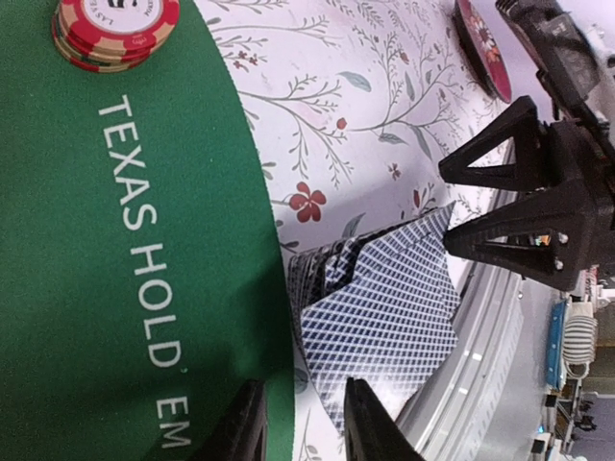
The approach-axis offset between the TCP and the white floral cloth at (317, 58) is 11.0cm.
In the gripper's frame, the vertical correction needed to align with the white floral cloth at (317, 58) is 9.9cm up.
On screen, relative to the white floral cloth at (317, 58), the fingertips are lower.
